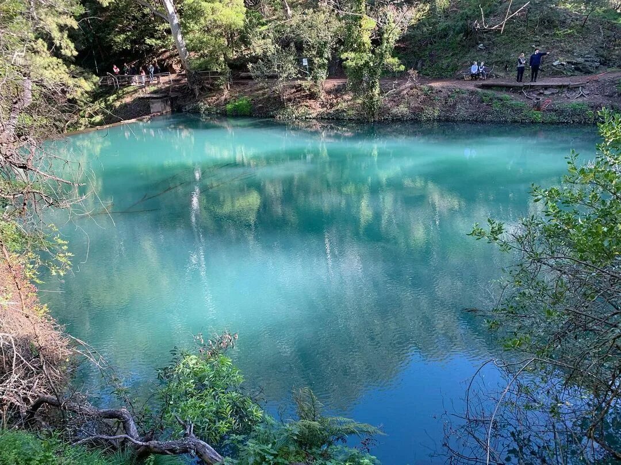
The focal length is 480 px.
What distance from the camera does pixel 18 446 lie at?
420 cm

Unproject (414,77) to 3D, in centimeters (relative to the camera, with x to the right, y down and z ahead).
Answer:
(588, -876, 2723)

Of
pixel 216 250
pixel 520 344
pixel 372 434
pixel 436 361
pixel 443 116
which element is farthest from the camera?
pixel 443 116

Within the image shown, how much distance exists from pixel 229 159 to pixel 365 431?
17.9m

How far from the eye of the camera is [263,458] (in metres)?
4.49

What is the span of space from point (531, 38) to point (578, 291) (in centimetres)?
2820

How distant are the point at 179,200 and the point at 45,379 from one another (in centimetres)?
1107

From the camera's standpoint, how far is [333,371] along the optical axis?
25.6 ft

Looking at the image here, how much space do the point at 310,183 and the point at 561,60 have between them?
57.9ft

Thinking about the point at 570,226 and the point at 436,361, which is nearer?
the point at 570,226

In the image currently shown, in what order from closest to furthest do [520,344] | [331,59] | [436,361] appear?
1. [520,344]
2. [436,361]
3. [331,59]

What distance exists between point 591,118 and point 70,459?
82.8ft

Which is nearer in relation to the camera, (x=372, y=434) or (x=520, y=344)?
(x=520, y=344)

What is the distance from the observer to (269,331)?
29.3 ft

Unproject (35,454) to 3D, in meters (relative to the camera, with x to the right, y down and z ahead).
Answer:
(-2.38, 1.92, 4.18)

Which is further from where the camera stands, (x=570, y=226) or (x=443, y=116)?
(x=443, y=116)

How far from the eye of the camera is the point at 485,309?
9.12 metres

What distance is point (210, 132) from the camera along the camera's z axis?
2817cm

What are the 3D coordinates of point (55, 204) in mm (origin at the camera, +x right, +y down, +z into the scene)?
(-2989, -327, 5664)

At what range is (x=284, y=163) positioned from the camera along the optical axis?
69.3 feet

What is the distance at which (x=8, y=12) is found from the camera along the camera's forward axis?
24.8ft

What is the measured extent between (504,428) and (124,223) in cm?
1208

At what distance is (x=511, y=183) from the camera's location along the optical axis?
1658 cm
